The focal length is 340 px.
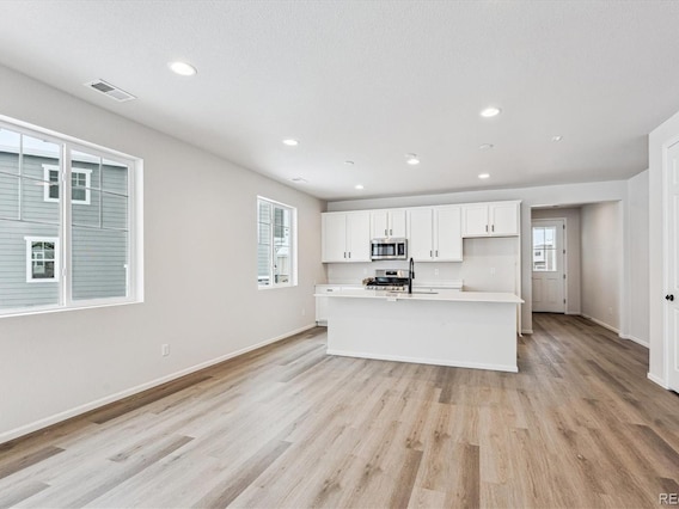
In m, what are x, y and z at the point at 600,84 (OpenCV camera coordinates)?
(2.03, -1.32, 2.57)

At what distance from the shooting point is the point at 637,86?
2607mm

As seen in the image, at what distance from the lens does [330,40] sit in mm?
2143

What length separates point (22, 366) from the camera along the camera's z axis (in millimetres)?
2650

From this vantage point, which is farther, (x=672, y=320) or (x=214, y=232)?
(x=214, y=232)

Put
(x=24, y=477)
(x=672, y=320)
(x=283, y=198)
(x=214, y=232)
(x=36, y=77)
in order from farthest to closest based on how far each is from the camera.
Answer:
1. (x=283, y=198)
2. (x=214, y=232)
3. (x=672, y=320)
4. (x=36, y=77)
5. (x=24, y=477)

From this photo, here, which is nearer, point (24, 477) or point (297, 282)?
point (24, 477)

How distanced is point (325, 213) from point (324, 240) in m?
0.58

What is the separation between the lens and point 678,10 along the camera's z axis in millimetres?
1805

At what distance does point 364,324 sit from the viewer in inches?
185

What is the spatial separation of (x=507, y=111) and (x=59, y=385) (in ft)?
14.7

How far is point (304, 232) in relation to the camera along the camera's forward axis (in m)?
6.63

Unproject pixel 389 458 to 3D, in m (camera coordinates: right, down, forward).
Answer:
(0.33, 1.34, 2.24)

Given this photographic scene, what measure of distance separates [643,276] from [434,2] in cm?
554

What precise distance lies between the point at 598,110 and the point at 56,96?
15.3 feet

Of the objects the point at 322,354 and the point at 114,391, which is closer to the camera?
the point at 114,391

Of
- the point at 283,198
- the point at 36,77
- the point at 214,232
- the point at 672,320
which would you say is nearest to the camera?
the point at 36,77

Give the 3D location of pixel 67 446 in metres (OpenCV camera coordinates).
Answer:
(-1.91, 1.35, 2.50)

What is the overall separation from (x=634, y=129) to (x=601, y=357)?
9.41ft

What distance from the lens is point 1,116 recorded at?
259 cm

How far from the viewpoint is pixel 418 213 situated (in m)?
6.50

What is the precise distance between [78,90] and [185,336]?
2.57 meters

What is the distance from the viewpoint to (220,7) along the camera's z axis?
1905mm
